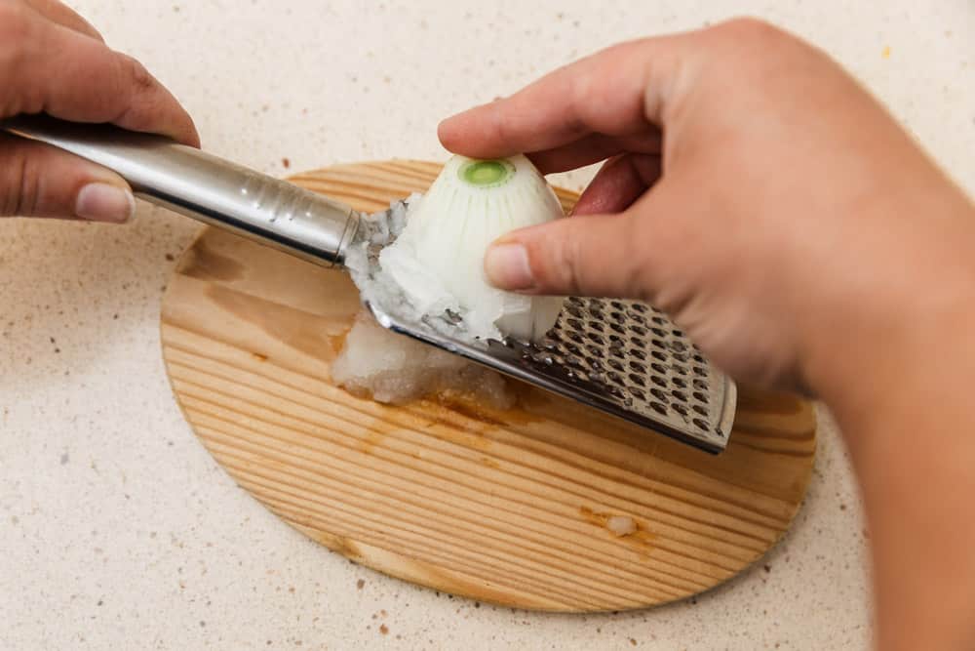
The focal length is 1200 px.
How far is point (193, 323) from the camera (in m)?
0.41
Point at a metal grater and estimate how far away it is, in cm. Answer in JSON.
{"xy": [609, 368], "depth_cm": 38.9}
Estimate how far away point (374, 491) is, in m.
0.40
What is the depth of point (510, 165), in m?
0.38
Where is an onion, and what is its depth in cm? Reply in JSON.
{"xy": [465, 241], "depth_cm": 36.8}
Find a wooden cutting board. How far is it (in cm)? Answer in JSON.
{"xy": [459, 454], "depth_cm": 40.2}
